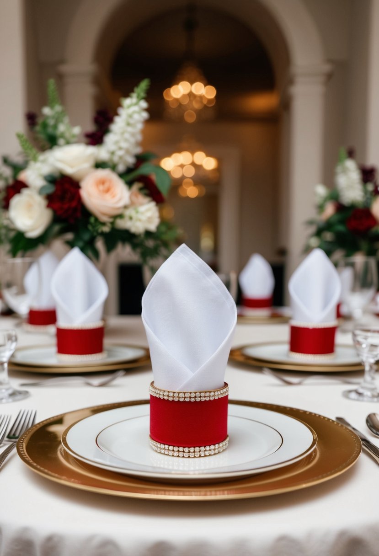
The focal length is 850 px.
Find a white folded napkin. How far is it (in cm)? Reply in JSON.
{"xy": [188, 324], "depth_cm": 86.6}
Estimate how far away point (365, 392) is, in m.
1.099
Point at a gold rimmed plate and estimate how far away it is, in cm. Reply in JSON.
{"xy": [253, 486], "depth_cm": 74.6}
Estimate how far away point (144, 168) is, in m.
1.558
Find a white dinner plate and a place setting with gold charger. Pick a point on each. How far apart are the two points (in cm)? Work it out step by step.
White dinner plate: at (235, 461), depth ~ 80.2 cm
Place setting with gold charger: at (189, 414), depth ~ 83.1 cm
Offset across the image ~ 5.9 cm
Depth offset = 83.1 - 80.2 = 2.9 cm
Distance = sqrt(offset across the image**2 + depth offset**2) = sqrt(5.9**2 + 2.9**2) = 6.6 cm
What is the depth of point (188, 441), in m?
0.826
